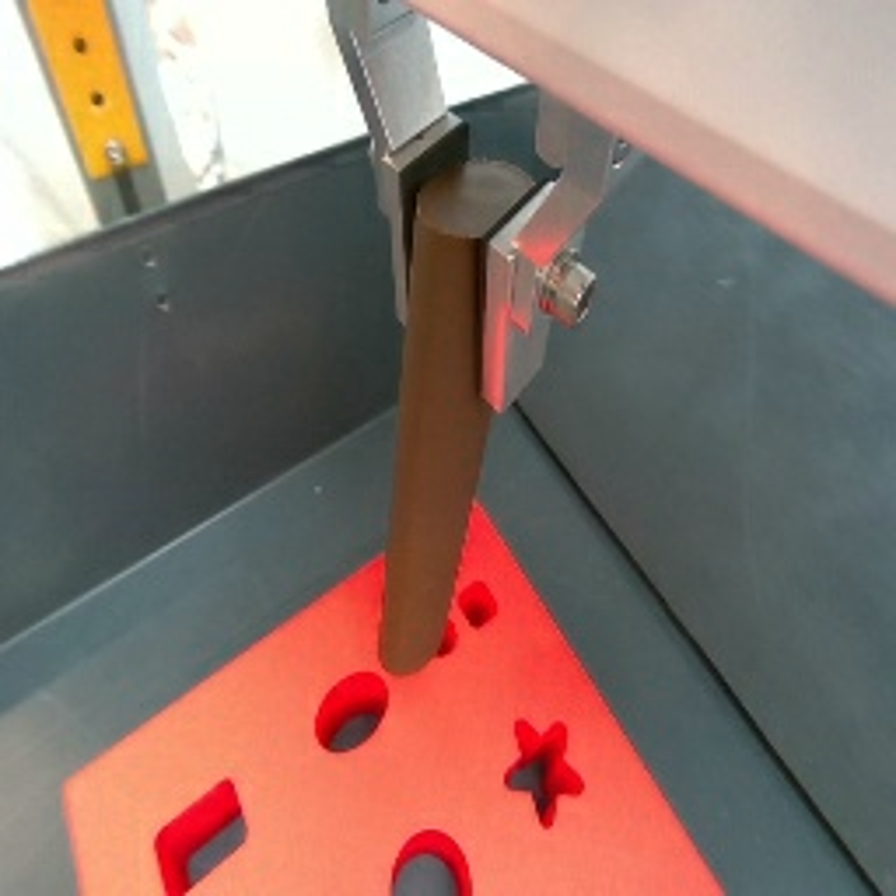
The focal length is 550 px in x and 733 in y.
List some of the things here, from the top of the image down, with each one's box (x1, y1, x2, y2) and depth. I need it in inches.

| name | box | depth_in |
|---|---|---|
| yellow metal bracket | [28, 0, 150, 178] | 10.6 |
| red shape sorting board | [66, 508, 721, 896] | 9.9 |

